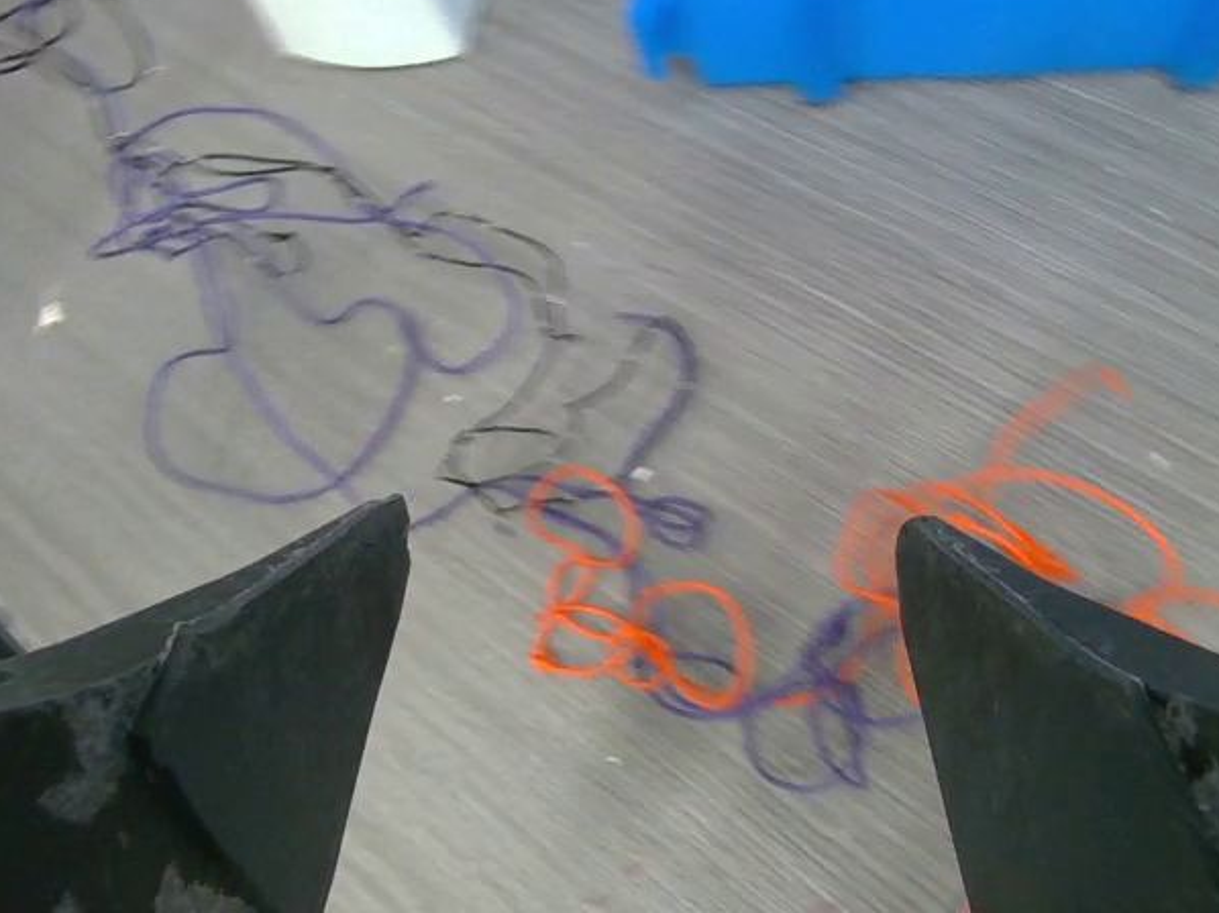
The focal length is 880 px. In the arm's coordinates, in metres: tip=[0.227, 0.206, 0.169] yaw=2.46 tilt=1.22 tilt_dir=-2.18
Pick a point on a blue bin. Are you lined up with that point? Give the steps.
Blue bin: pixel (814, 11)
Where the gripper would land, going straight down: (743, 627)
Gap right in the picture ~ 0.035 m
Gap up in the picture ~ 0.200 m
Picture right, in the arm's axes = (cos(yaw), sin(yaw)) = (cos(2.46), sin(2.46)) = (-0.777, 0.630)
Picture up, in the arm's axes = (-sin(yaw), cos(yaw)) = (-0.630, -0.777)
Move = gap right * picture right + gap up * picture up = 0.035 * (-0.777, 0.630) + 0.200 * (-0.630, -0.777) = (-0.153, -0.133) m
New position = tip + move = (0.227, 0.206) + (-0.153, -0.133) = (0.074, 0.073) m
Distance to move = sqrt((-0.153)**2 + (-0.133)**2) = 0.203 m
Lined up (within 0.02 m)? 0.203 >= 0.02, so no
